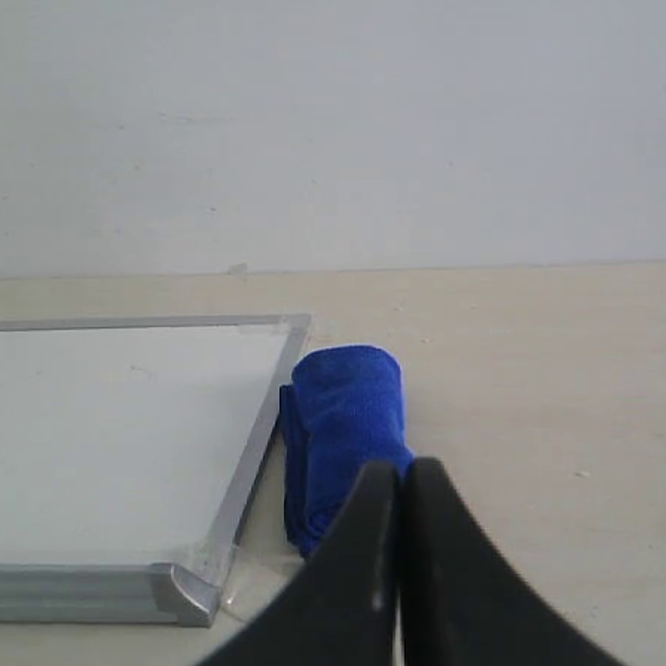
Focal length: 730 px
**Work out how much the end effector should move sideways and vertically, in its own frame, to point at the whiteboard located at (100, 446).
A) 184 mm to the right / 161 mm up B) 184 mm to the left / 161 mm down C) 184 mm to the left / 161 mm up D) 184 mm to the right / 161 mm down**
B) 184 mm to the left / 161 mm down

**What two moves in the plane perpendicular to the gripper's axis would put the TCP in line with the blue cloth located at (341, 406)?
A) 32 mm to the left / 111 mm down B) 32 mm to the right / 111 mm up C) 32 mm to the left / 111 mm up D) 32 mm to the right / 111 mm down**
A) 32 mm to the left / 111 mm down

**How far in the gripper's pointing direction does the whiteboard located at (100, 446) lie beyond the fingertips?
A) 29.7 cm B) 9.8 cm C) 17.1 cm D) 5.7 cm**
A) 29.7 cm

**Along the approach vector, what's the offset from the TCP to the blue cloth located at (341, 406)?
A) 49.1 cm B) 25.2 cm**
B) 25.2 cm

